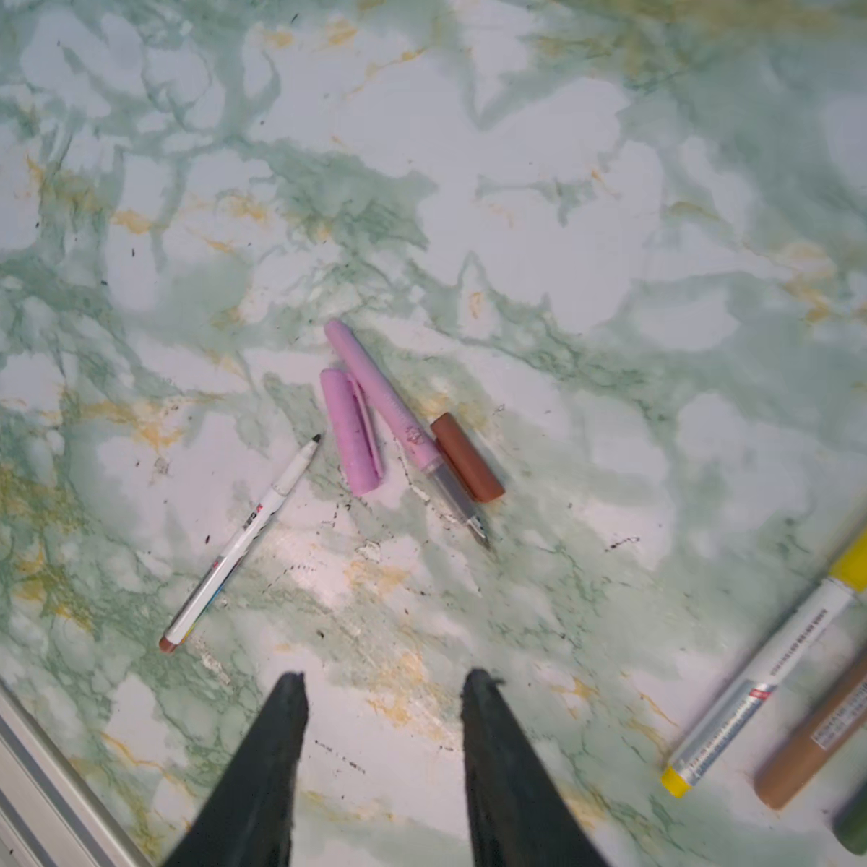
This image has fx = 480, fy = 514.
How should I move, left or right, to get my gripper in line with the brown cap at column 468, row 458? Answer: Right
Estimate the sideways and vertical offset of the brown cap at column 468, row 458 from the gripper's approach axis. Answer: 0.041m right and 0.022m down
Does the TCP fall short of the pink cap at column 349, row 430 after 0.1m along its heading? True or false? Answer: True
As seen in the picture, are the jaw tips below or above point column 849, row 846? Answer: Above
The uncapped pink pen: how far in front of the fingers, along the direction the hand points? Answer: Approx. 0.143m
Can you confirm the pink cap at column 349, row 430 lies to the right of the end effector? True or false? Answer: False
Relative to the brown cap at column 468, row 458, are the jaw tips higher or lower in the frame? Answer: Lower
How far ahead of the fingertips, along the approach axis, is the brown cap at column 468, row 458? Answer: Approx. 0.122m
